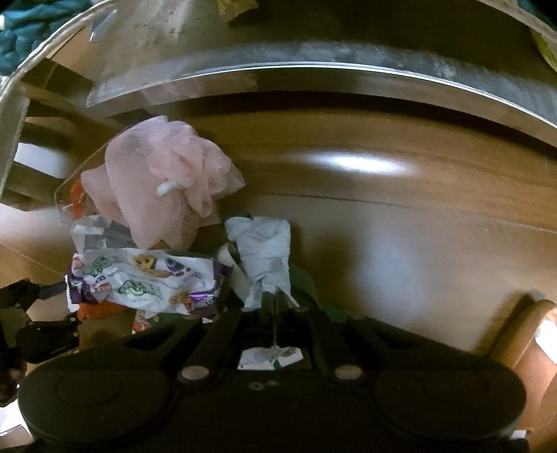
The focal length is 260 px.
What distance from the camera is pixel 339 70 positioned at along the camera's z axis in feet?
0.430

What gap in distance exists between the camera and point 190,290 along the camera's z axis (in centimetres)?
20.3

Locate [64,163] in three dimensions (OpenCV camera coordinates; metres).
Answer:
(-0.375, -0.132, 0.335)

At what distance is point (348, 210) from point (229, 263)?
120 millimetres

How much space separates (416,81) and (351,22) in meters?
0.061

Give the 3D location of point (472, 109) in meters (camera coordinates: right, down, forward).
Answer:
(0.142, -0.092, 0.127)

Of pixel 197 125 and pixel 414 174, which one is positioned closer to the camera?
pixel 414 174

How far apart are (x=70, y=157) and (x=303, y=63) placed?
1.381ft

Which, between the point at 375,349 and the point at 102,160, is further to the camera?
the point at 102,160

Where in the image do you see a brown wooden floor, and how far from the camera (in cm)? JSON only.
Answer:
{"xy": [400, 237], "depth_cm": 22.6}

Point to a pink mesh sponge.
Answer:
(167, 174)

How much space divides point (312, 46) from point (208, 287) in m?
0.191

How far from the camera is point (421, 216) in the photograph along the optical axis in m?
0.221

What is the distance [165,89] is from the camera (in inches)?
6.51

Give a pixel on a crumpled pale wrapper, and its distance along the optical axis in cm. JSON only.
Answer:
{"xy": [261, 257], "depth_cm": 18.9}

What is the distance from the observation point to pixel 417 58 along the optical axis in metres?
0.116

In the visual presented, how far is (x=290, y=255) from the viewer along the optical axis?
24.9 centimetres

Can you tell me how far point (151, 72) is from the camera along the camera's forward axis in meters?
0.159

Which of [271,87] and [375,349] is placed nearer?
[375,349]

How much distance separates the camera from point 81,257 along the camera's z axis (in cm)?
20.3
